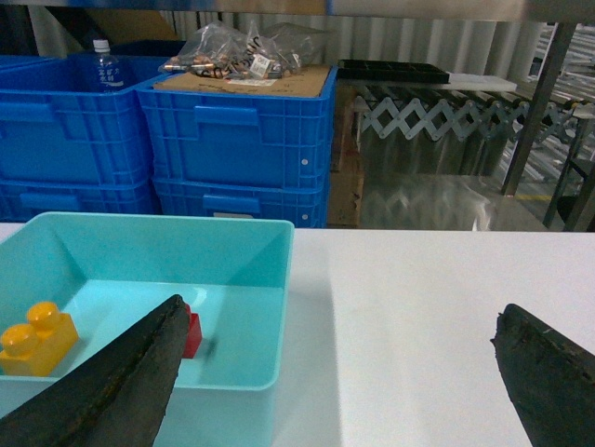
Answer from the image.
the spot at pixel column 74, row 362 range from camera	378 mm
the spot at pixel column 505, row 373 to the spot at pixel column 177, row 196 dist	670 mm
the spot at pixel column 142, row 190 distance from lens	676 mm
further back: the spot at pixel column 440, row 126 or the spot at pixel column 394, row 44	the spot at pixel column 394, row 44
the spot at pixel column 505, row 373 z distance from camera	97 mm
